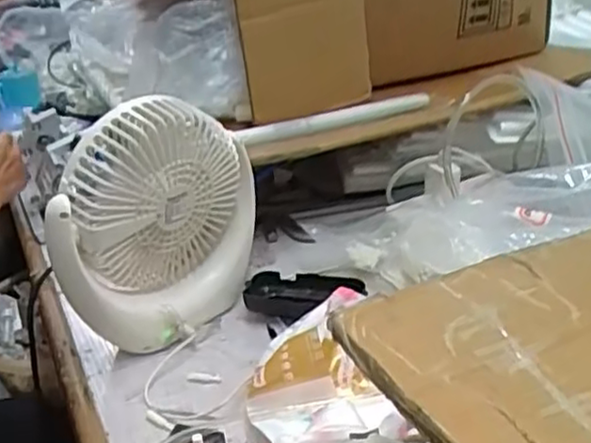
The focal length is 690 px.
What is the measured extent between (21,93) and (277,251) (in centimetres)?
101.2

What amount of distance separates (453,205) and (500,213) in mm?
46

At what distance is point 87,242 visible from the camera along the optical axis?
1.837 feet

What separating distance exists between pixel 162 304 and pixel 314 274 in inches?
6.16

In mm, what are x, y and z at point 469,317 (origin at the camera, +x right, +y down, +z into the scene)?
(94, 52, 380)

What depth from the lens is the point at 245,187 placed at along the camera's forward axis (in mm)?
658

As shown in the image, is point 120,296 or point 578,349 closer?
point 578,349

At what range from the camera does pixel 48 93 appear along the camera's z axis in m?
1.516

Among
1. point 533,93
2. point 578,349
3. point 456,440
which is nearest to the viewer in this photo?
point 456,440

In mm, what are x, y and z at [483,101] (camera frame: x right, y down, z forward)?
(222, -143, 826)

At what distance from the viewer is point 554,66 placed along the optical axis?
92.2 cm

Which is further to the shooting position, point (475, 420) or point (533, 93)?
point (533, 93)

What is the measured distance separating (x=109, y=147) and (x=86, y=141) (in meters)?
0.024

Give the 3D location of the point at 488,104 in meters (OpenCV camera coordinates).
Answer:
(0.230, -0.139, 0.831)

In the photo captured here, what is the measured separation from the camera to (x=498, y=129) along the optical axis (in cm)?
83.7

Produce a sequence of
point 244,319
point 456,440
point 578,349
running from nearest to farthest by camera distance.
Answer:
point 456,440
point 578,349
point 244,319

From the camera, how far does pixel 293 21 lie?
78.0 cm

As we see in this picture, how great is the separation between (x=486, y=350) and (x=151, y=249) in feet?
1.107

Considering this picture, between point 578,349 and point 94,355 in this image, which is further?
point 94,355

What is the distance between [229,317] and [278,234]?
0.186 meters

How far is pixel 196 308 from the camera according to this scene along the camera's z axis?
65.0 centimetres

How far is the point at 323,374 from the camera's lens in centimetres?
51.2

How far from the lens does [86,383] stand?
1.934 feet
